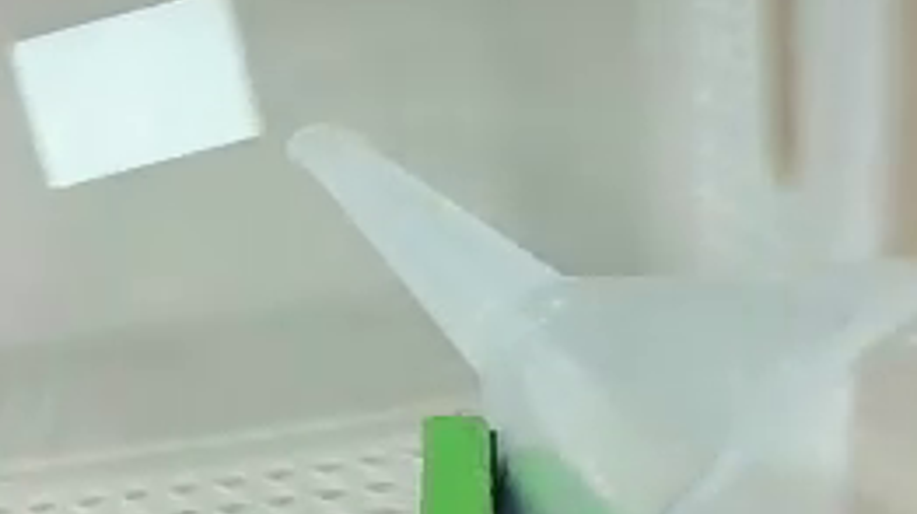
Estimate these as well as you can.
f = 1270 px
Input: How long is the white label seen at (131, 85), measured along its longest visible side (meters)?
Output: I'd put the white label seen at (131, 85) at 0.053 meters.
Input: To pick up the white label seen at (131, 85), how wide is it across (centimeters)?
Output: Something like 3.6 centimeters.
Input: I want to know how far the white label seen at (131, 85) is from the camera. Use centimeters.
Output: About 28.6 centimeters from the camera.
